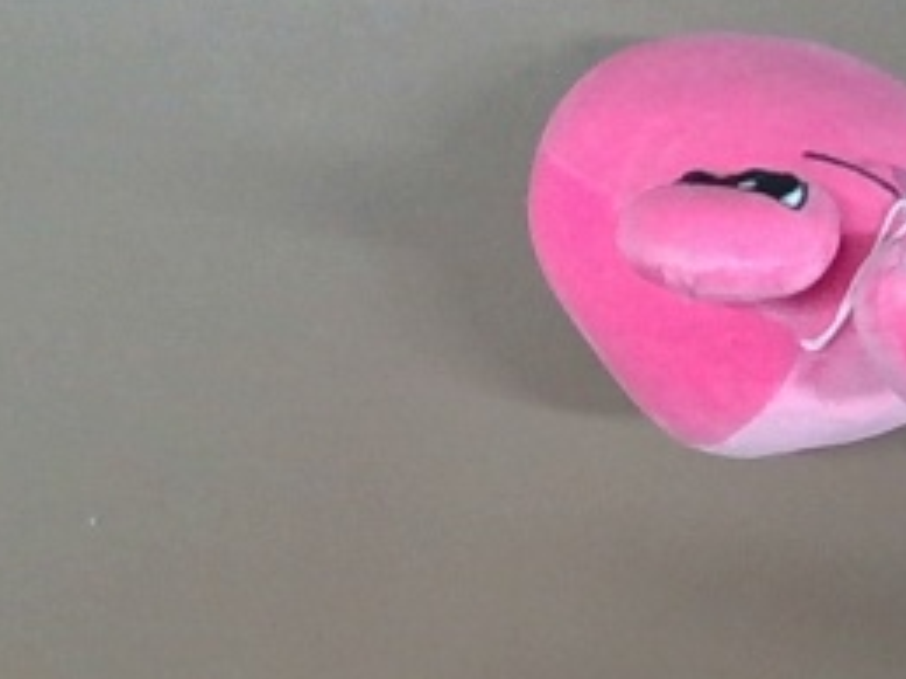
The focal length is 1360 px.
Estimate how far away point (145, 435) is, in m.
0.60
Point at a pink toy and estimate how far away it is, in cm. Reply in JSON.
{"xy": [778, 243], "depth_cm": 36.2}
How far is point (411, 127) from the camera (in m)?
0.55
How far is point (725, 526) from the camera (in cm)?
59.4
